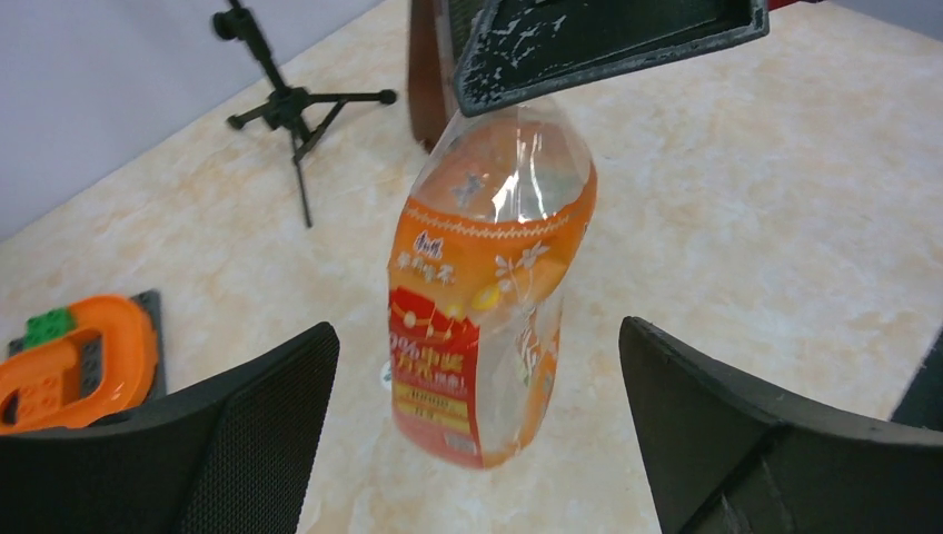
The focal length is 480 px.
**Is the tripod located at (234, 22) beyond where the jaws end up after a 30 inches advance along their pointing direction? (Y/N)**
N.

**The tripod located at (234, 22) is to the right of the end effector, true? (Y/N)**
N.

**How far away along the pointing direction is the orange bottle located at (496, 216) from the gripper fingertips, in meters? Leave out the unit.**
0.024

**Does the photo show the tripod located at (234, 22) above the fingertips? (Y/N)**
Y.

